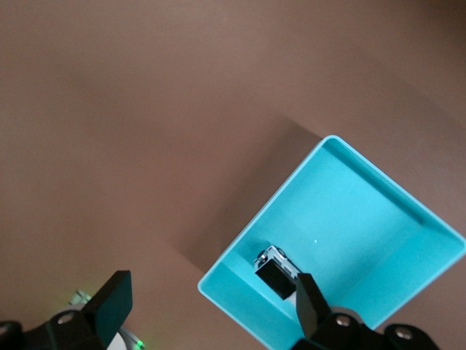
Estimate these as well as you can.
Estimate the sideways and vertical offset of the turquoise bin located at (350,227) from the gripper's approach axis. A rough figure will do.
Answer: Right by 22 cm; down by 7 cm
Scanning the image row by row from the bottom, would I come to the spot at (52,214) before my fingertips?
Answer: No
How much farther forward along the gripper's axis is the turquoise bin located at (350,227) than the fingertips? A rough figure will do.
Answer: 33 cm
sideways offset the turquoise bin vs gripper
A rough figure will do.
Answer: Right by 22 cm
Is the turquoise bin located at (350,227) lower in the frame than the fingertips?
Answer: No
